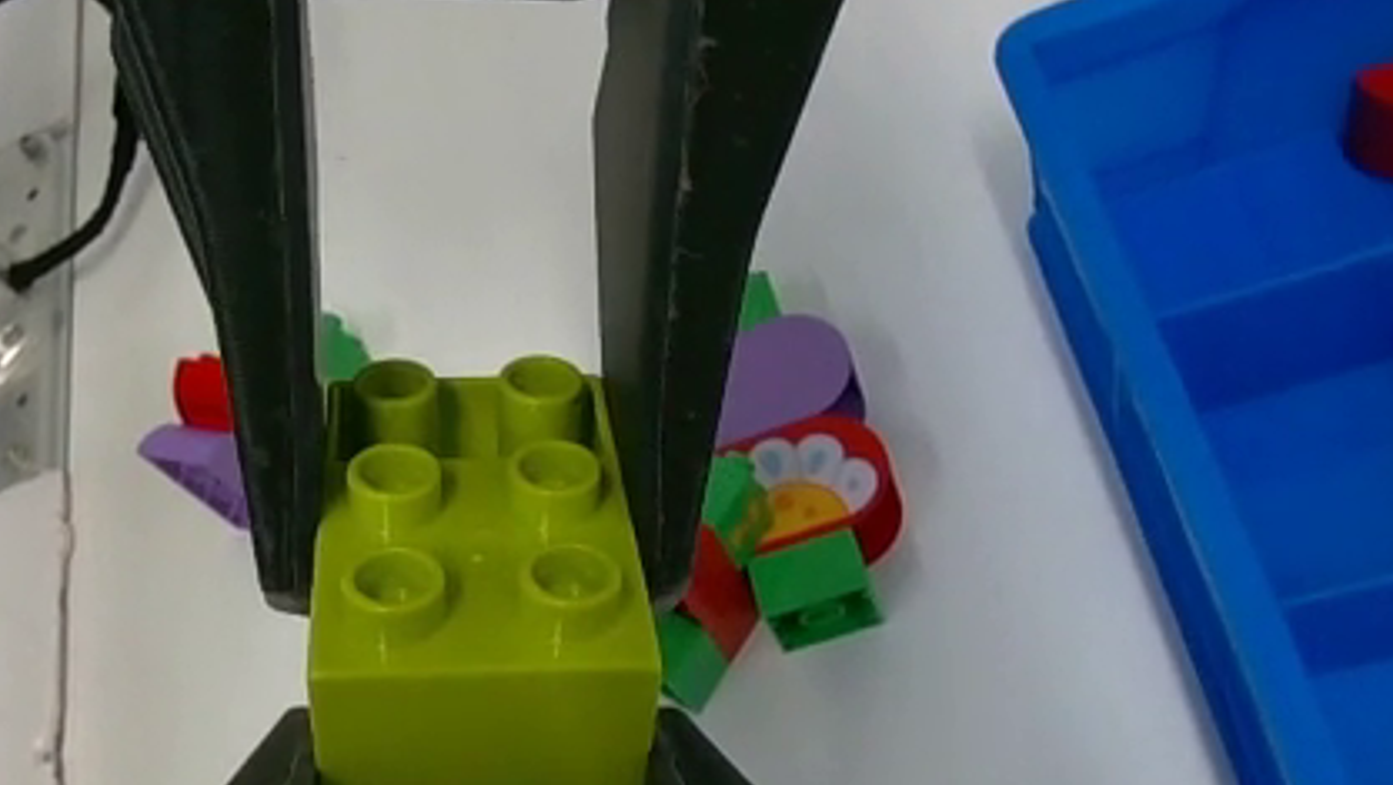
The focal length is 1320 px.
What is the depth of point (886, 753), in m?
0.38
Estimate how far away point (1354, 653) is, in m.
0.32
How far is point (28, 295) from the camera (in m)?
0.59
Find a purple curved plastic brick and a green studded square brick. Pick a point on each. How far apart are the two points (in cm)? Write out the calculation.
Purple curved plastic brick: at (790, 372), depth ~ 40.2 cm
Green studded square brick: at (810, 586), depth ~ 37.3 cm
Gap in the image plane ~ 6.5 cm
Depth gap = 40.2 - 37.3 = 2.9 cm
Total distance = sqrt(gap in the image plane**2 + depth gap**2) = sqrt(6.5**2 + 2.9**2) = 7.1 cm
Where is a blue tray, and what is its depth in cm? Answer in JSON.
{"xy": [1331, 502], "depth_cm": 35.2}
